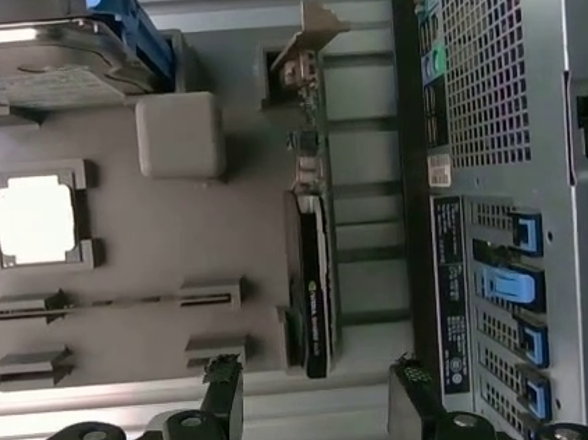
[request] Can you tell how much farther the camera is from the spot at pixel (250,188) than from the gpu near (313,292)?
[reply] Approximately 7.1 centimeters
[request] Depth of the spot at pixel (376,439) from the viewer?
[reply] Approximately 35.0 centimeters
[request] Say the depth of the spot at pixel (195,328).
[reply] Approximately 33.3 centimeters
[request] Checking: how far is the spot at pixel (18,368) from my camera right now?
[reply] Approximately 30.8 centimeters
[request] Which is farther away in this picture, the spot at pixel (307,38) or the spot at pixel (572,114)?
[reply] The spot at pixel (307,38)
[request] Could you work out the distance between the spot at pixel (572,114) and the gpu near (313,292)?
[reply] Approximately 13.6 centimeters
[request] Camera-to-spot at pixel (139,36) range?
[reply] Approximately 22.2 centimeters
